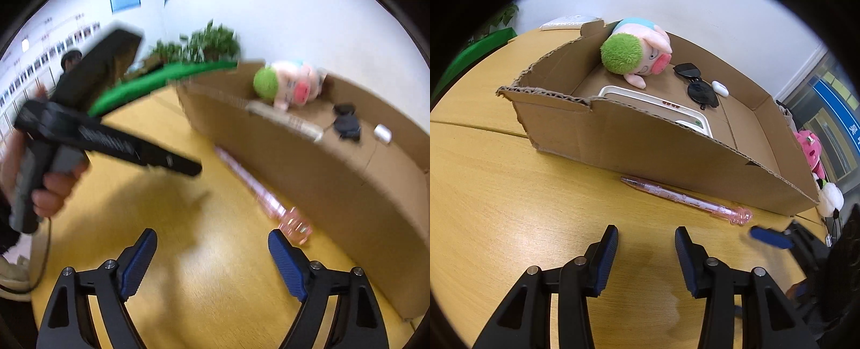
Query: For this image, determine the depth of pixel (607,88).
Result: 19.1 centimetres
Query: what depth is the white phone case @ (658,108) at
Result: 21.2 centimetres
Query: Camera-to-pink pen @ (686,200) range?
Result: 15.8 centimetres
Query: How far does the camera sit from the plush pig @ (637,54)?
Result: 16.8 centimetres
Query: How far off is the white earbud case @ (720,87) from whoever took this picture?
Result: 31.2 centimetres
